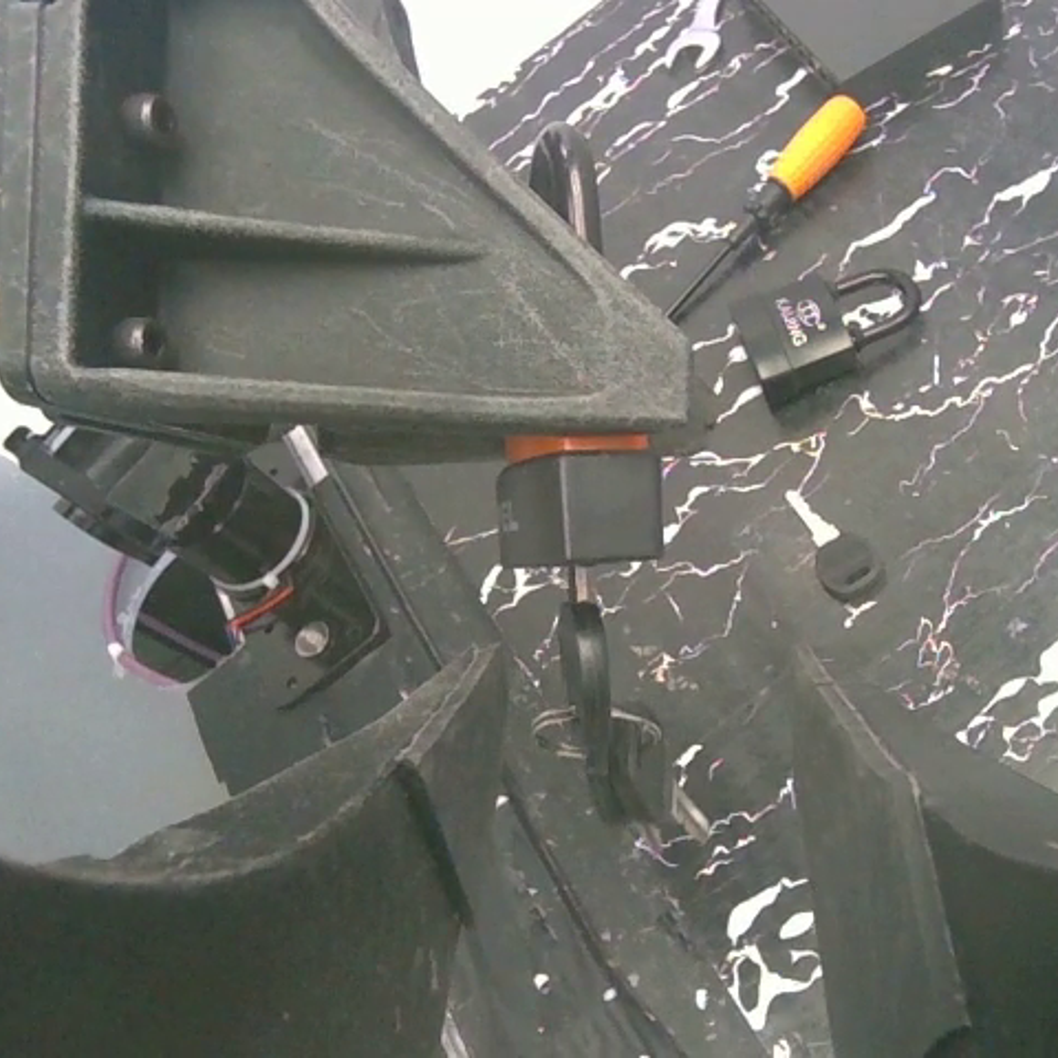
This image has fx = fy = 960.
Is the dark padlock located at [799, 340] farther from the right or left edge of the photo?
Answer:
left
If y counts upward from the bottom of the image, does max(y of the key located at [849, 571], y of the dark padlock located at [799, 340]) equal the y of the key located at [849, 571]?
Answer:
no
